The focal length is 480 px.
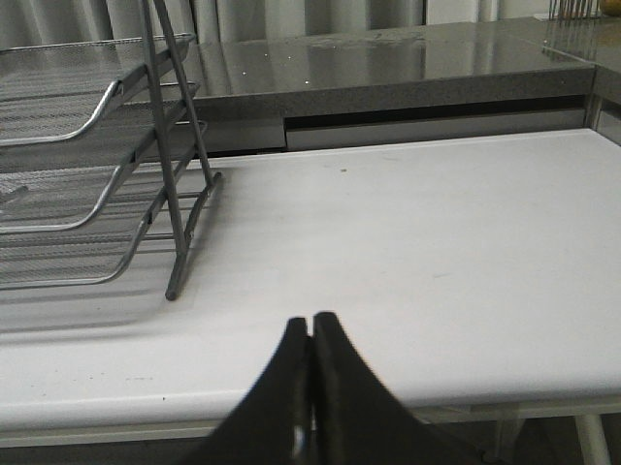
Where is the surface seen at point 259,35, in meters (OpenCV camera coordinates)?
(-0.129, -0.499, 1.288)

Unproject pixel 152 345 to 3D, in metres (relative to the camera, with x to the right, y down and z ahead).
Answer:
(-0.124, 0.100, 0.386)

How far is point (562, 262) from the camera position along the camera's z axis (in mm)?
442

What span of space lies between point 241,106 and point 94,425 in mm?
493

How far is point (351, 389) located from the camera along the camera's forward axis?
0.078 m

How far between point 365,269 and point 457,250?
9.5cm

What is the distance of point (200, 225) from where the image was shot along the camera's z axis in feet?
1.842

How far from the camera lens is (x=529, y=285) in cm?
41.5

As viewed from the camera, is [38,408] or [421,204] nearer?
[38,408]

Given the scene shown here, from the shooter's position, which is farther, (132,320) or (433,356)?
(132,320)

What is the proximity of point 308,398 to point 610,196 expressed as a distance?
0.583m

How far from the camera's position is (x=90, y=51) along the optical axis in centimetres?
64.0

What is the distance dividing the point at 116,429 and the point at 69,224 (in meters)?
0.152

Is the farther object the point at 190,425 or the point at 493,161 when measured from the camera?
the point at 493,161

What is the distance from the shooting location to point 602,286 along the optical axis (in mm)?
407

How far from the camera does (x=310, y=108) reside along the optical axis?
0.716 metres

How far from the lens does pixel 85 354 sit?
1.260ft

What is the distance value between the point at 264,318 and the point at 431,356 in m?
0.139

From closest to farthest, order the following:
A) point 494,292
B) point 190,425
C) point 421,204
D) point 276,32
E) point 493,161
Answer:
1. point 190,425
2. point 494,292
3. point 421,204
4. point 493,161
5. point 276,32

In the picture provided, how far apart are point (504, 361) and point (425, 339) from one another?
0.056m

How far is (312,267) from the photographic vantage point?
0.465 meters

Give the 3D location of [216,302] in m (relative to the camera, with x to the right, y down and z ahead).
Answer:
(-0.081, 0.073, 0.428)

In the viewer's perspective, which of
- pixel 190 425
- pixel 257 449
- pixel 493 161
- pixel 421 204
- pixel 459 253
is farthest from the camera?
pixel 493 161
